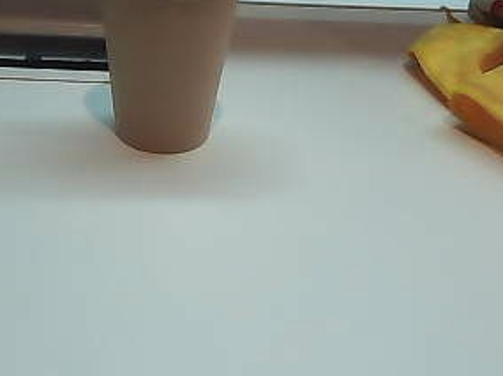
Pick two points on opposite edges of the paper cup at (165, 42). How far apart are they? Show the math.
Real size ≈ 6.3 cm
Edges: (106, 42), (230, 42)
Size in pixels = 230 - 106 = 124 px
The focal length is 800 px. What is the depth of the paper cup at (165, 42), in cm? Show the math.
Depth = focal length * real size / size in pixels = 800 * 6.3 / 124 = 40.6 cm
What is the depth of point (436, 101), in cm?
51.2
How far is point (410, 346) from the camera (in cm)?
31.9
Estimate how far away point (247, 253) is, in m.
0.361
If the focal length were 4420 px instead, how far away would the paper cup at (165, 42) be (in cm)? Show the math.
Depth = focal length * real size / size in pixels = 4420 * 6.3 / 124 = 224.6 cm
